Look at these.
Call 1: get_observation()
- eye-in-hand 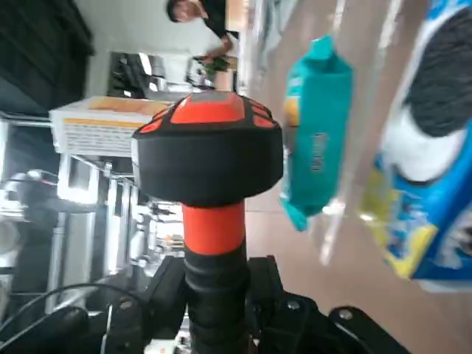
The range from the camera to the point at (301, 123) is 6.9 inches.
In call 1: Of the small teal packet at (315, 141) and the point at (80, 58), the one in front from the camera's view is the small teal packet at (315, 141).
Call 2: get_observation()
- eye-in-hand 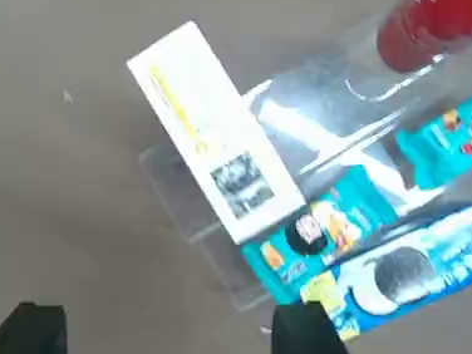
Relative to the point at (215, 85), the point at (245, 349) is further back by 12.2 inches.
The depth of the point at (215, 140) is 8.6 inches.
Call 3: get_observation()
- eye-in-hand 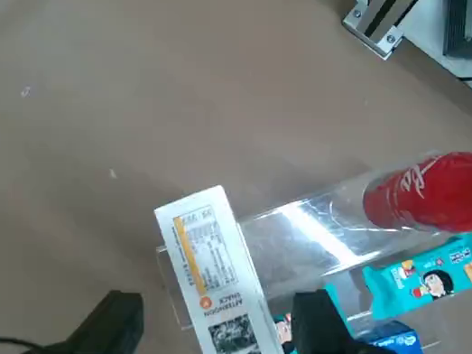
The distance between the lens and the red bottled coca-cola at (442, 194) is 7.9 inches.
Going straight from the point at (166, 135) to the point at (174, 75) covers 3.4 inches.
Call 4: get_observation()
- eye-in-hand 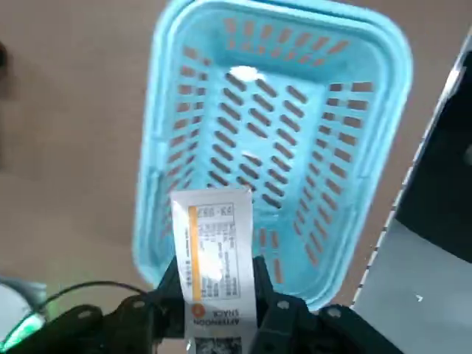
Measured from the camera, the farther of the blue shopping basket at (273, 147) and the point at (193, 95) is the blue shopping basket at (273, 147).
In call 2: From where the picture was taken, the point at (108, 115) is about 20.6 inches away.
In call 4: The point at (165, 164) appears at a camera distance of 11.8 inches.
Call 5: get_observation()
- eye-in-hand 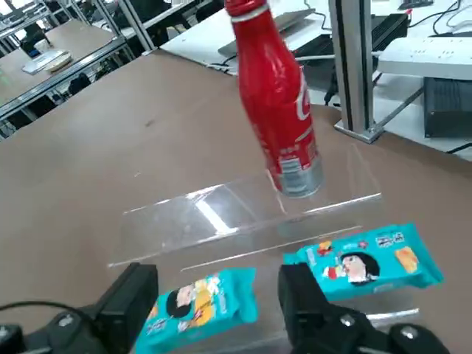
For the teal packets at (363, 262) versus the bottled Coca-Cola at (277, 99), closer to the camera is the bottled Coca-Cola.
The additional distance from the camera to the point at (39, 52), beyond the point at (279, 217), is 90.5 inches.
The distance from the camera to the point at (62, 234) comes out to 24.5 inches.
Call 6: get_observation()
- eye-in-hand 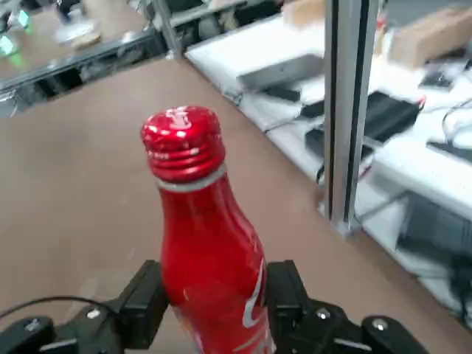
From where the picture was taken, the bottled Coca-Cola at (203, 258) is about 4.3 inches away.
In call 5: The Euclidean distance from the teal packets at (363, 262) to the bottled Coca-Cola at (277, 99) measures 6.0 inches.
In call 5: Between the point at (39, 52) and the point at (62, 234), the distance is 107.4 inches.
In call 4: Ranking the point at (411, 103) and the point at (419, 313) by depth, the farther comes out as the point at (419, 313).
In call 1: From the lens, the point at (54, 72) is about 180.3 inches away.
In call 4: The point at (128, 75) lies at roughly 17.0 inches from the camera.
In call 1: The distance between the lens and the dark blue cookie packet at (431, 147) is 4.9 inches.
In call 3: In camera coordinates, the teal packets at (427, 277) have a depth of 13.3 inches.
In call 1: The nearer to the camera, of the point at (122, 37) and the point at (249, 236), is the point at (249, 236).
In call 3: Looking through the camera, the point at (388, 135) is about 19.1 inches away.
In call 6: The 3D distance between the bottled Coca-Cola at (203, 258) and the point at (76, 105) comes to 50.9 inches.
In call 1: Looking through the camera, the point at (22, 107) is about 163.1 inches away.
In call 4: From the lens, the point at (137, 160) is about 18.5 inches away.
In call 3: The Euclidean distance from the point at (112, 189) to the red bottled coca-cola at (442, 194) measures 15.9 inches.
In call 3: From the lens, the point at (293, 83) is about 19.5 inches away.
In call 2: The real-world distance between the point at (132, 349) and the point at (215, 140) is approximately 15.2 inches.
